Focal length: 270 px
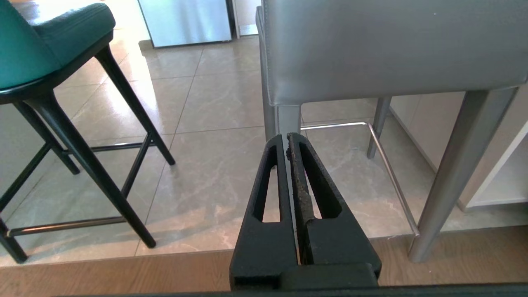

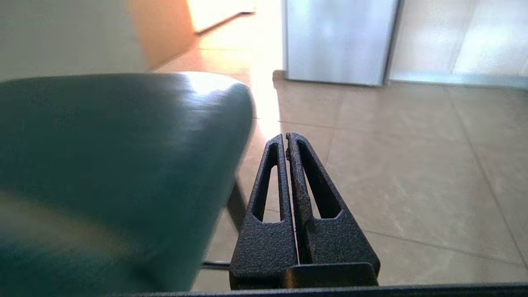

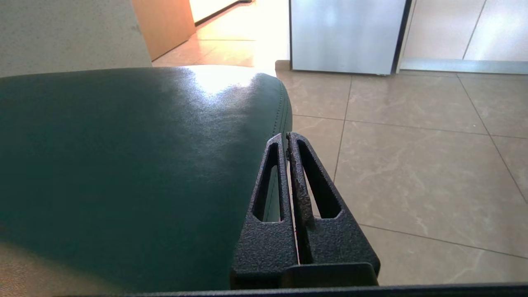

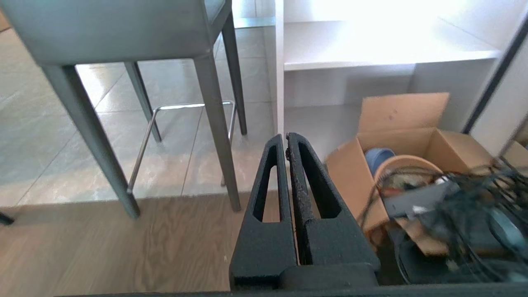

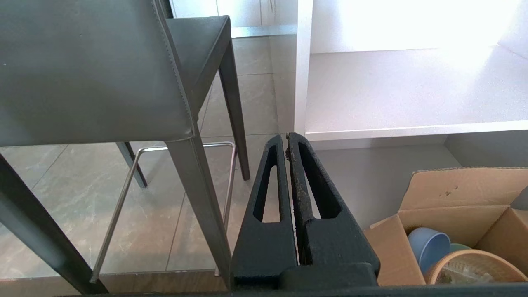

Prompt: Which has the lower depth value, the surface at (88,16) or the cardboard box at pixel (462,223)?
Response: the surface at (88,16)

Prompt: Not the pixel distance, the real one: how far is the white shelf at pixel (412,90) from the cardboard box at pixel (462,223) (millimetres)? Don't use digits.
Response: three hundred fifty-eight millimetres

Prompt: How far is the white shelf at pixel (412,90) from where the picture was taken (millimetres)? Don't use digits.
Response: five hundred twenty-four millimetres

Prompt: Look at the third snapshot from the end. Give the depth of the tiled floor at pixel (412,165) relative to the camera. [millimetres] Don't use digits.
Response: one thousand seven millimetres

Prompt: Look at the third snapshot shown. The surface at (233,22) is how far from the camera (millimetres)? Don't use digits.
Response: two thousand nine hundred forty-three millimetres

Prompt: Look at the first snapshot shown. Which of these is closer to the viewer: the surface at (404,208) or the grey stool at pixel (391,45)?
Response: the grey stool at pixel (391,45)

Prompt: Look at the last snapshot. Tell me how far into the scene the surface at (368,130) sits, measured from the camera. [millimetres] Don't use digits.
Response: four hundred thirty-eight millimetres

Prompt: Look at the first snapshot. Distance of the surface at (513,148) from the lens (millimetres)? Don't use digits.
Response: five hundred eighty-two millimetres

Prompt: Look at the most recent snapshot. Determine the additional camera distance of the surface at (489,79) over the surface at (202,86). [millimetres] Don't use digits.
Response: one hundred sixty-one millimetres

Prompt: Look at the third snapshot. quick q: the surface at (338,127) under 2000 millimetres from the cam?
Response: yes

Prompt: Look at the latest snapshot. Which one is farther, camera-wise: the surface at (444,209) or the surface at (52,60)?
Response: the surface at (444,209)

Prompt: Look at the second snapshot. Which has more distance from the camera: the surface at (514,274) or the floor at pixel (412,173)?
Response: the floor at pixel (412,173)

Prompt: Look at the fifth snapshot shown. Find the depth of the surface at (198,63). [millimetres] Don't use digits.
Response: four hundred six millimetres

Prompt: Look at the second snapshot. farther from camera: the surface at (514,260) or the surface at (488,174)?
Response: the surface at (488,174)

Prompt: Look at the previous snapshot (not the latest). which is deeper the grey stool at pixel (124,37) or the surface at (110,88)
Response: the surface at (110,88)

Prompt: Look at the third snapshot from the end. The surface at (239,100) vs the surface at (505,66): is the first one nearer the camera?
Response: yes

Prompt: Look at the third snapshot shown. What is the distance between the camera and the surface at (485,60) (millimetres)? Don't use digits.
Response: one thousand four hundred eighty-four millimetres

